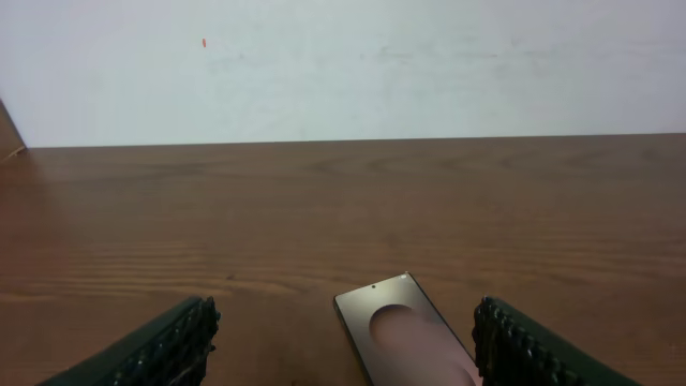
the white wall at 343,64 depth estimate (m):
0.556
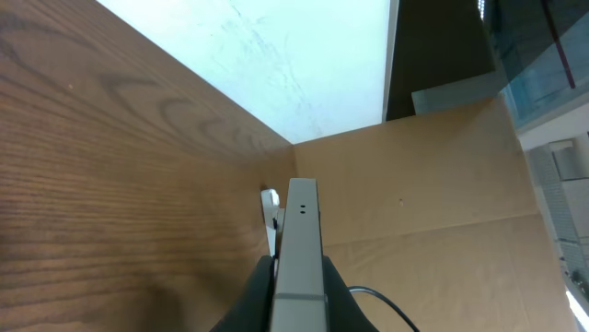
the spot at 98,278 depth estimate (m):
0.287
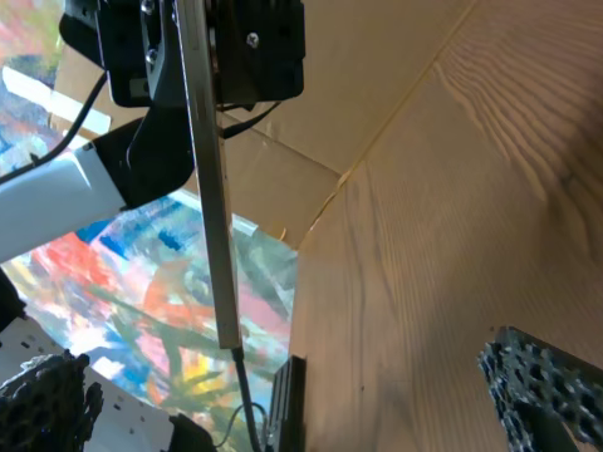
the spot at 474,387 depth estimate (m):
0.087
